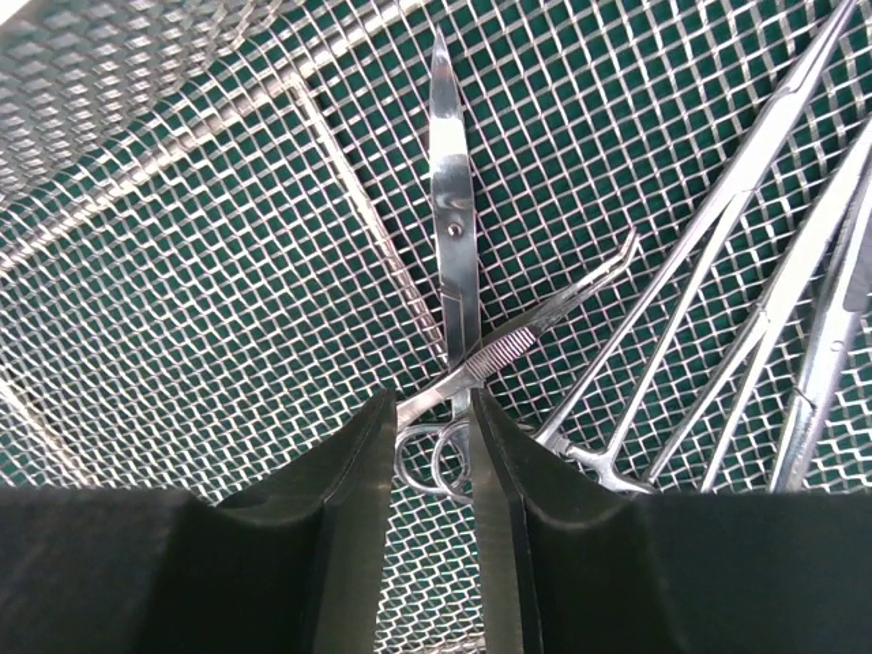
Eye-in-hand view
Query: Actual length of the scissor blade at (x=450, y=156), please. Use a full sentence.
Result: Along its longest axis, the scissor blade at (x=450, y=156) measures 0.085 m.
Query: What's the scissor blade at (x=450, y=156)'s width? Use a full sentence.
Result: The true width of the scissor blade at (x=450, y=156) is 0.010 m.
